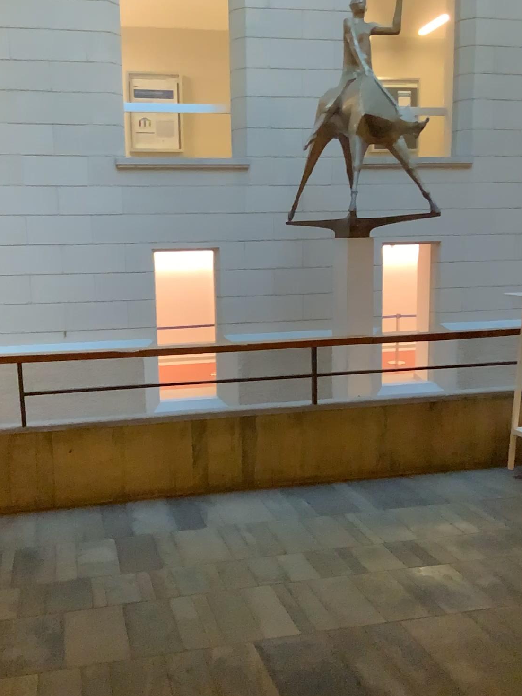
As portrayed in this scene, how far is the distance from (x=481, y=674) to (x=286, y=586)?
0.98 meters

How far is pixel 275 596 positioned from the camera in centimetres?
329

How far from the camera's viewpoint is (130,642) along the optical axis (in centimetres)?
290

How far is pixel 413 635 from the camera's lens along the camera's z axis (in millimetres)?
2952

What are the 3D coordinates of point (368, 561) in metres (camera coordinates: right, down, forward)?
(0.52, 1.03, 3.66)

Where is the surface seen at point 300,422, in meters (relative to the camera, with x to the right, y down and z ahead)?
(0.26, 0.48, 4.89)

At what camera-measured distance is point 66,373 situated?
4553 millimetres

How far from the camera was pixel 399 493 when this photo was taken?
15.3 ft

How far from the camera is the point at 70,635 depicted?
2.95m

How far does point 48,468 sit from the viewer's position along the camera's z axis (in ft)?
14.6

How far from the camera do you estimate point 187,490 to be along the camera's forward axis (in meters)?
4.69

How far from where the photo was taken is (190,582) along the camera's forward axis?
3435 millimetres

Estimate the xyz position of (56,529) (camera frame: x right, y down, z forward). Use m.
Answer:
(-1.13, 1.00, 4.10)
